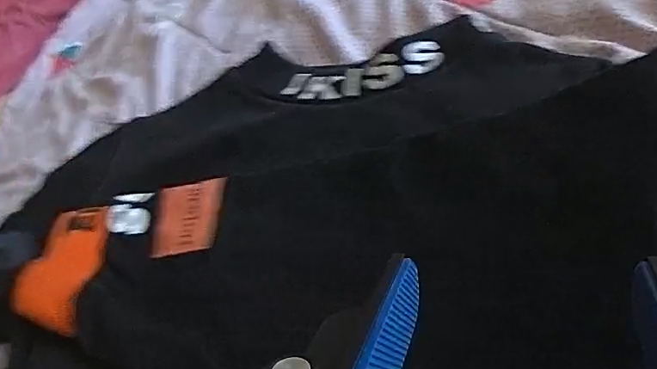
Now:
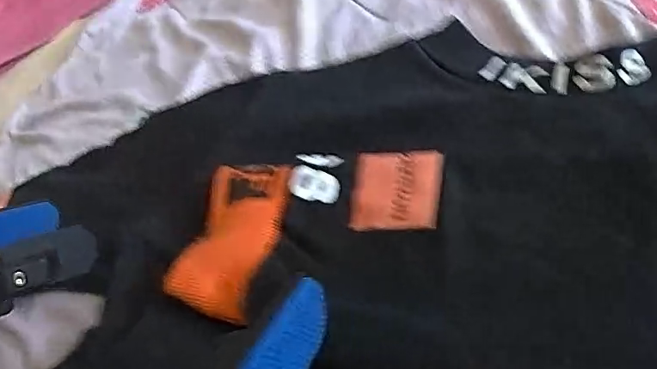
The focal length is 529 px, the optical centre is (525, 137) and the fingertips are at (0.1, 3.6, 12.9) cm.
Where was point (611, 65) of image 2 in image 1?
[397, 59]
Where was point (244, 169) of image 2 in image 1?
[81, 212]
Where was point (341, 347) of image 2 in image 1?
out of view
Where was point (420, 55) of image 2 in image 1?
[237, 83]
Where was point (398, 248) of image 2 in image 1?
[186, 269]
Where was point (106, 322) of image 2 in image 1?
[12, 363]
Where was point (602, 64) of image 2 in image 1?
[387, 61]
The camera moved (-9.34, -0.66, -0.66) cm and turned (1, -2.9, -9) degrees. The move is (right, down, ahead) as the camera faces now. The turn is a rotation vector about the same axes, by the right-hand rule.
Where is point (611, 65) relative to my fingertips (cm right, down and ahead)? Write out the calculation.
Same point in image 1: (397, 59)
Lens distortion: small
Corrected for the turn = (397, 59) rotated by (-1, 2.9, 9) degrees = (438, 52)
Shift in x = 438 - 611 = -173 px
Pixels from centre = 438 - 525 = -87 px
Depth = (focal length * move right - pixels from centre * move ahead) / shift = (529 * (-9.34) - (-87) * (-0.66)) / (-173) = (-4940.86 - 57.42) / (-173) = -4998.28 / (-173) = 28.9 cm
Right of the camera = (x - centre x) * depth / focal length = (611 - 525) * 28.9 / 529 = 4.7 cm
Down from the camera = (y - centre y) * depth / focal length = (65 - 137) * 28.9 / 529 = -3.9 cm
Offset = (right, down, depth) - fingertips = (4.7, -3.9, 28.9) - (0.1, 3.6, 12.9) = (4.6, -7.5, 16.0) cm
Would the fingertips close on that exact spot? no
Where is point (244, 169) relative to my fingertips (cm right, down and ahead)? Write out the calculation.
Same point in image 1: (81, 212)
Lens distortion: too large to triangulate
Depth by eye: about 25.3 cm
Right of the camera: about -15.0 cm
Down from the camera: about 1.7 cm
Offset = (right, down, depth) - fingertips = (-15.0, 1.7, 25.3) - (0.1, 3.6, 12.9) = (-15.1, -1.9, 12.4) cm
Would the fingertips close on that exact spot? no
